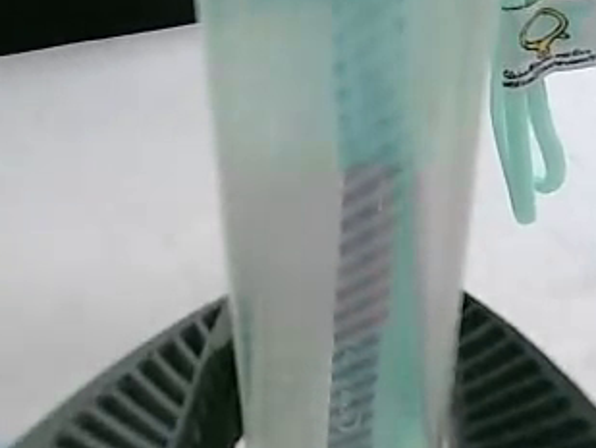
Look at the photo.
Q: What's the depth of pixel (292, 68) in this frame? In metres, please. Tell me briefly.
A: 0.094 m from the camera.
Q: quick check: pixel (18, 327) or pixel (242, 377) closer to cam? Answer in a sentence.
A: The closer one is pixel (242, 377).
Q: What's the depth of pixel (74, 118) in this frame? In metres, please. Tell me briefly.
A: 0.411 m, roughly.
Q: Pixel (548, 219) — depth? In metres, please. Tell me briefly.
A: Roughly 0.340 m from the viewpoint.
Q: Tell me the distance from the viewpoint to pixel (197, 259). In metres, please. Tell me briefly.
A: 0.331 m.
Q: I want to know how far pixel (579, 280) is from the camera. In metres, please. Tell me briefly.
A: Somewhere near 0.314 m.
Q: how far pixel (292, 68) from pixel (197, 259)
In metres, please. Answer in a sentence.
A: It comes to 0.242 m.
